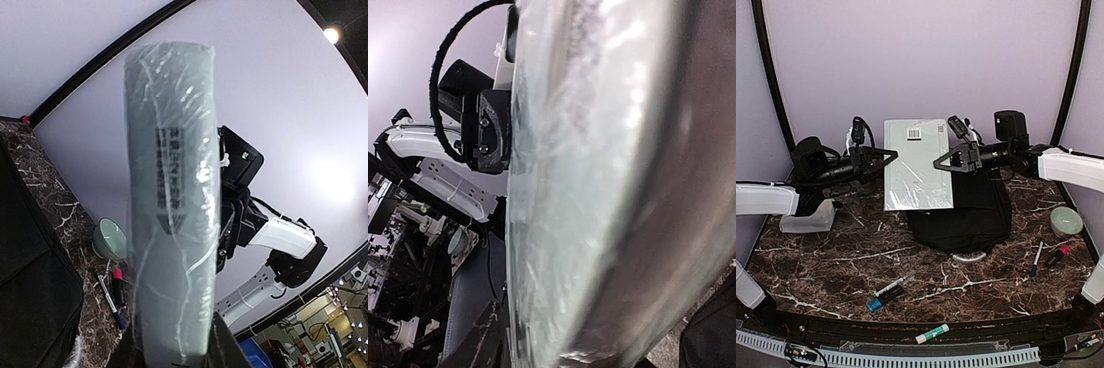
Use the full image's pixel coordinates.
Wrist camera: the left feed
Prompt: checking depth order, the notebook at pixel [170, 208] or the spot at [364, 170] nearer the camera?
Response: notebook at pixel [170, 208]

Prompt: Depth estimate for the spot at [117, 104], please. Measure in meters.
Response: 0.752

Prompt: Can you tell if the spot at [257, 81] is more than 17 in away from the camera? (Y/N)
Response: Y.

